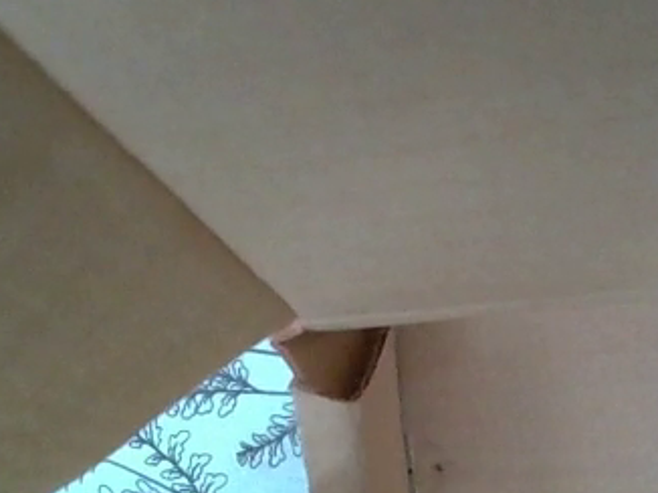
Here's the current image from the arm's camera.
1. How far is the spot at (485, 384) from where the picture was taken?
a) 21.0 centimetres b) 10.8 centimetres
b) 10.8 centimetres
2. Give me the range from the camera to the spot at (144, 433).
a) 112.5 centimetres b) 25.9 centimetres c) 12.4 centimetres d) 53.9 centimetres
c) 12.4 centimetres
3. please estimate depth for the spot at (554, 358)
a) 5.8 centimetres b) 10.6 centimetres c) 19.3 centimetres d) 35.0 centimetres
b) 10.6 centimetres
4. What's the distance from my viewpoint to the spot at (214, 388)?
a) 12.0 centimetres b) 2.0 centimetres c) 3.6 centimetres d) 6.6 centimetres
a) 12.0 centimetres
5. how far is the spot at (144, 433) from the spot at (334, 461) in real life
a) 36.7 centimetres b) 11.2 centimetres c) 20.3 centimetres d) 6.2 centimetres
d) 6.2 centimetres
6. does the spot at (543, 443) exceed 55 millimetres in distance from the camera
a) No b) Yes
b) Yes
